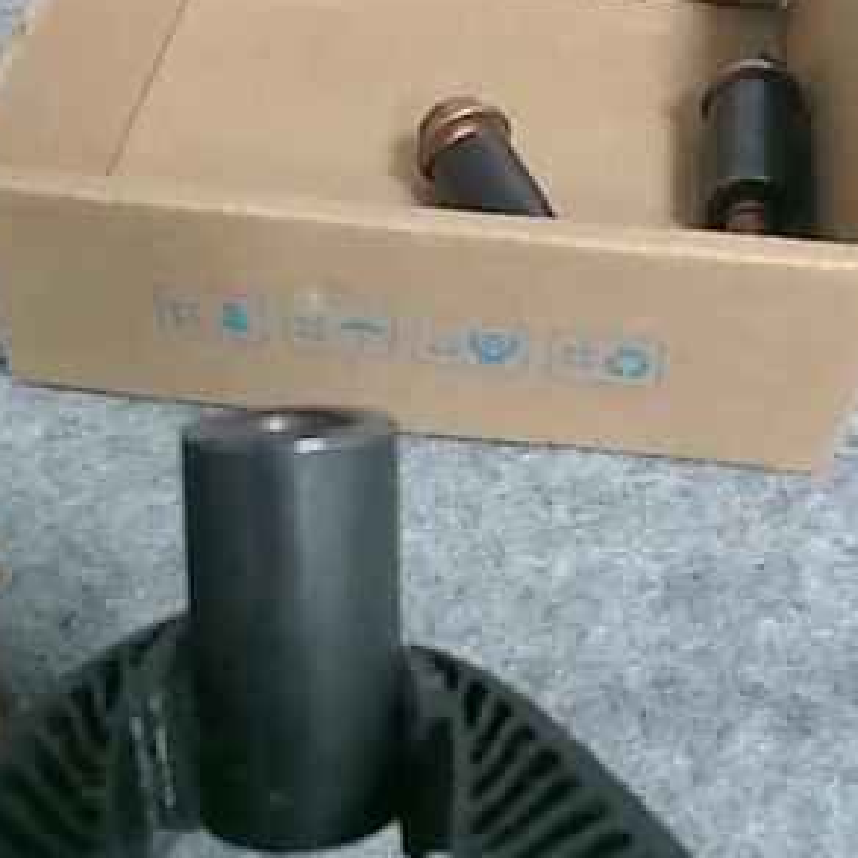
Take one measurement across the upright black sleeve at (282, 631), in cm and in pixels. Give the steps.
Physical size ≈ 1.9 cm
Opposite edges: (190, 634), (401, 628)
Apparent size = √((401 − 190)² + (634 − 628)²) = 211 px
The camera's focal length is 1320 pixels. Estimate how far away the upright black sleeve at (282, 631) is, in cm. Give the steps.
Distance from the camera = focal length × physical size / apparent size = 1320 × 1.9 / 211 = 11.9 cm
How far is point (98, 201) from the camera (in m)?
0.208
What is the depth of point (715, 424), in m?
0.228
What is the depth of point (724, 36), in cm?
31.8
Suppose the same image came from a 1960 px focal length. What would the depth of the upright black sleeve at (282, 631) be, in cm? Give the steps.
Distance from the camera = focal length × physical size / apparent size = 1960 × 1.9 / 211 = 17.6 cm
